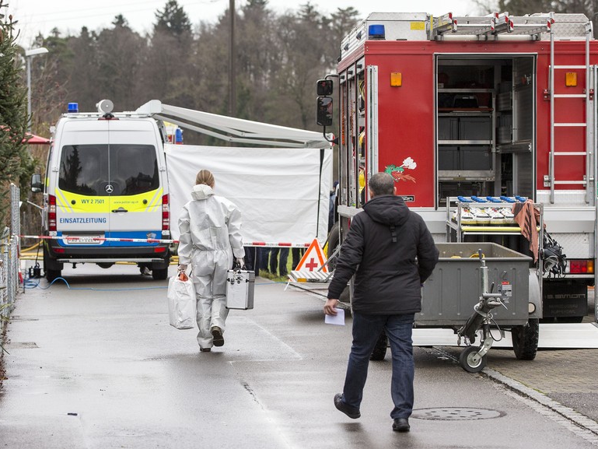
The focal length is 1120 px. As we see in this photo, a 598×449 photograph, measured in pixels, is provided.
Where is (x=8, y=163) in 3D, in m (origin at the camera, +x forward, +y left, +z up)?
(9.67, 2.51, 0.53)

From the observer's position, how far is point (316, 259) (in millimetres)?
16254

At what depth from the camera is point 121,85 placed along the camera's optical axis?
251ft

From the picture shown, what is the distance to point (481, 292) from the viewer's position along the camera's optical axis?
9487 mm

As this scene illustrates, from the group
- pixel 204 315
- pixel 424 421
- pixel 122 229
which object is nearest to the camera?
pixel 424 421

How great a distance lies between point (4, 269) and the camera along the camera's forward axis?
41.4ft

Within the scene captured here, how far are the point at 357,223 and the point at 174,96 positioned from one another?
59.9 m

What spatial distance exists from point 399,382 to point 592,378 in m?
2.57

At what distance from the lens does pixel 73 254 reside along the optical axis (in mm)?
18553

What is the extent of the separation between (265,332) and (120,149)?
729 cm

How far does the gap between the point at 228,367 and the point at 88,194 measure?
9.40 metres

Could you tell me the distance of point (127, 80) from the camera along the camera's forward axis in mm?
76187

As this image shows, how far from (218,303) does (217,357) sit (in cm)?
63

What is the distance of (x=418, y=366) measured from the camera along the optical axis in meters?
9.94

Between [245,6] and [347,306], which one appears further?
[245,6]

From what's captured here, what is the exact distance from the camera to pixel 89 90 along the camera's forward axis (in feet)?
251

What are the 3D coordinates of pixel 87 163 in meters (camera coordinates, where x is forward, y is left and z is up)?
(18.74, 3.55, 1.03)

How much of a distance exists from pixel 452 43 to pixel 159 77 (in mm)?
63519

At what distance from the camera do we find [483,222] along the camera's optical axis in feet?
36.1

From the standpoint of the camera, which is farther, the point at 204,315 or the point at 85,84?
the point at 85,84

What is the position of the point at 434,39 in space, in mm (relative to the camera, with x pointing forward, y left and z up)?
(11680, -1410, 1929)

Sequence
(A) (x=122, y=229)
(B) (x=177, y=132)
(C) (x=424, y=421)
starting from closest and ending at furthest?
(C) (x=424, y=421) → (A) (x=122, y=229) → (B) (x=177, y=132)

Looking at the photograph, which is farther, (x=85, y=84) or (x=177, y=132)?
(x=85, y=84)
